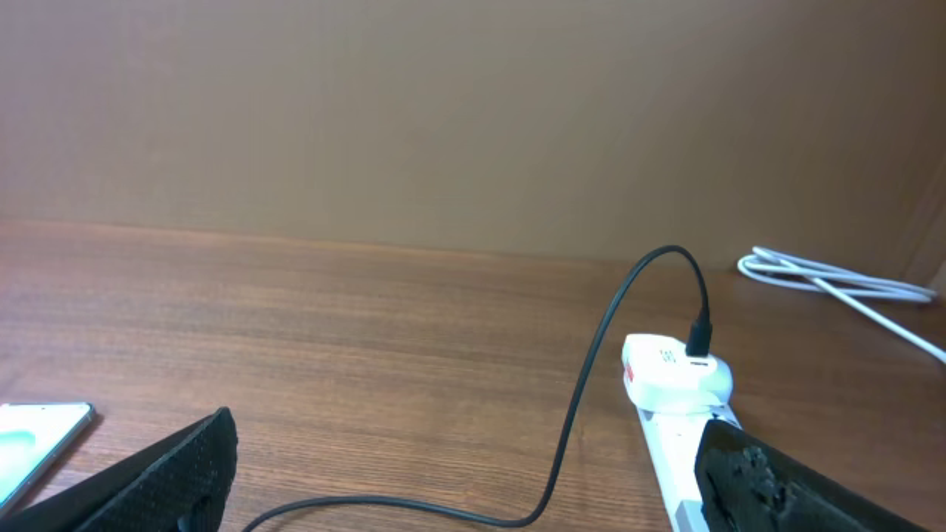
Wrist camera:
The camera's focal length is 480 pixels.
What is the current distance between the fingertips and the phone near (x=40, y=427)? Roughly is fine.
=> I estimate 37cm.
